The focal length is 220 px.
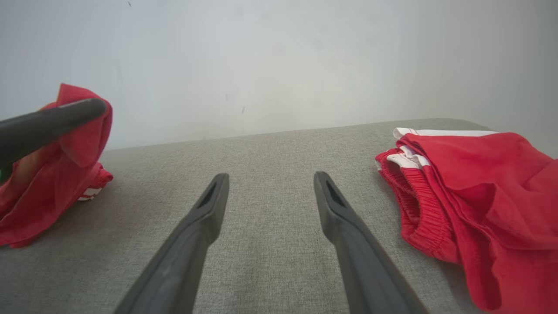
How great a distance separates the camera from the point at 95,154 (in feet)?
0.513

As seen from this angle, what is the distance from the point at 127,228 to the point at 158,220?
0.098ft

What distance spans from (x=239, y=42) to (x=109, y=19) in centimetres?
27.0

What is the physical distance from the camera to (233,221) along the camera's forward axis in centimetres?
20.2

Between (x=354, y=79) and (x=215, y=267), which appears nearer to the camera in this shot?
(x=215, y=267)

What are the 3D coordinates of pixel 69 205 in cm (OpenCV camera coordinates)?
(-21.2, 5.2, 20.9)

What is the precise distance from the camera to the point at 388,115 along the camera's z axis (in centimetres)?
50.8

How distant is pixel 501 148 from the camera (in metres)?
0.192

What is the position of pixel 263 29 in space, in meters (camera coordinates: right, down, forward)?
(-0.028, -0.251, 0.427)

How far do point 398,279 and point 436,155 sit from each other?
15.7 centimetres

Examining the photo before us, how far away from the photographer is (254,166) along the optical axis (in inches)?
10.97

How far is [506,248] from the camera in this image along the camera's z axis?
0.126m

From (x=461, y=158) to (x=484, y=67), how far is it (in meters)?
0.439

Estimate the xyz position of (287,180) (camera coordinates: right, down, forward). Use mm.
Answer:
(11, 29, 247)

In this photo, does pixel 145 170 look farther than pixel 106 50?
No

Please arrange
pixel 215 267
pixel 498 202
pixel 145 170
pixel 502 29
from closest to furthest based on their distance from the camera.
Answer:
pixel 498 202, pixel 215 267, pixel 145 170, pixel 502 29

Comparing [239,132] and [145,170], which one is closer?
[145,170]

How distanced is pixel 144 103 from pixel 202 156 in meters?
0.312

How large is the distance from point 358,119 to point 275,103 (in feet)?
0.672

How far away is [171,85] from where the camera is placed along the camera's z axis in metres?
0.488

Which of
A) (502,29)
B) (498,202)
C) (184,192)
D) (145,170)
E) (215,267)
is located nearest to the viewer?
(498,202)

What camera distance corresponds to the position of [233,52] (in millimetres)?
450

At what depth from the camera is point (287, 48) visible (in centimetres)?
44.3
